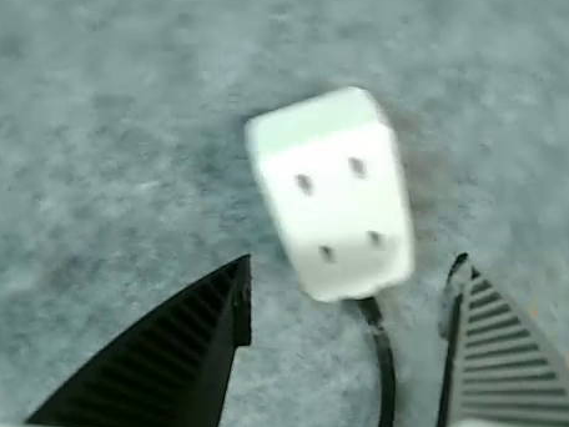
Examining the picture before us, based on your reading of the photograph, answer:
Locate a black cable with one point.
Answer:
(387, 391)

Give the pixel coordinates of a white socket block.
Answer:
[332,191]

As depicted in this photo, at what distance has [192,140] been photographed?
0.134 metres

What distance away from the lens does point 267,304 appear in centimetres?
16.5

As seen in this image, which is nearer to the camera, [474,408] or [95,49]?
[474,408]

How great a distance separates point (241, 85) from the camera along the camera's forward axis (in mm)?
129

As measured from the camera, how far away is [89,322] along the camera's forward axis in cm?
16.0

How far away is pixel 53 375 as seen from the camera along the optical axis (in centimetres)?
16.8

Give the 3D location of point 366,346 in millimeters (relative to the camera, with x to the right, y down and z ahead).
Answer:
(26, 42, 180)

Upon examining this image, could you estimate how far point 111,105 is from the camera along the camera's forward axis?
12.7 cm

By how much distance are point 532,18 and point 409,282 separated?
0.078m

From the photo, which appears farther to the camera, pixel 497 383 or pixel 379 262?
pixel 379 262

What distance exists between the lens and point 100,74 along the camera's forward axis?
12.3 cm

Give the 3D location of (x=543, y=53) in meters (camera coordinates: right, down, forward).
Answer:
(0.062, -0.038, 0.134)

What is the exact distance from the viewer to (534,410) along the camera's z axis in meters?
0.084

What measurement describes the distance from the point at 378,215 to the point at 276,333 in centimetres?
6.0

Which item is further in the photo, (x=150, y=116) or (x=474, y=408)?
(x=150, y=116)

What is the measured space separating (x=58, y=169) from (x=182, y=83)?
0.037 m

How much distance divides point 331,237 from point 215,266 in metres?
0.039
